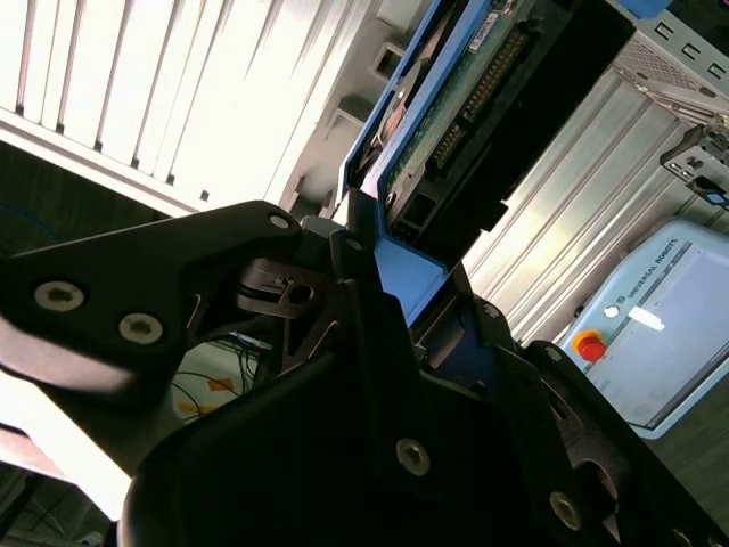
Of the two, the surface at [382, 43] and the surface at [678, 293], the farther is the surface at [678, 293].
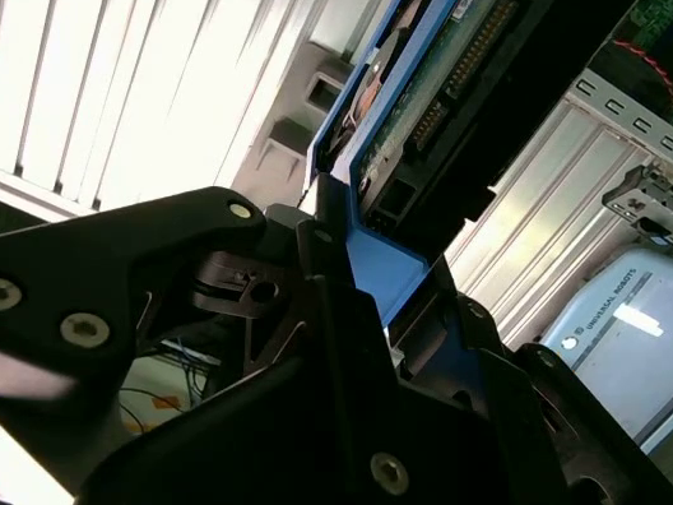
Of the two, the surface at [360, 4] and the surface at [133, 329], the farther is the surface at [360, 4].
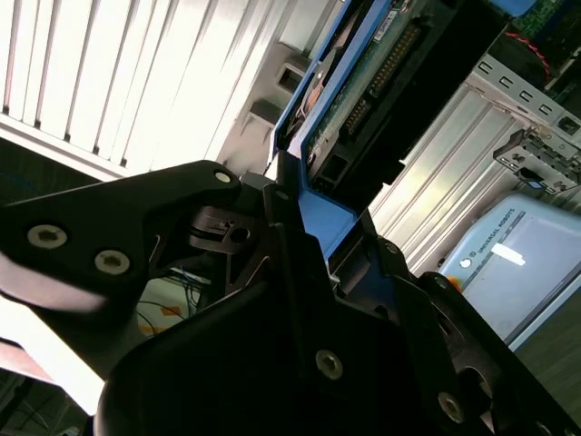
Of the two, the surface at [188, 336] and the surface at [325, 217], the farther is the surface at [325, 217].
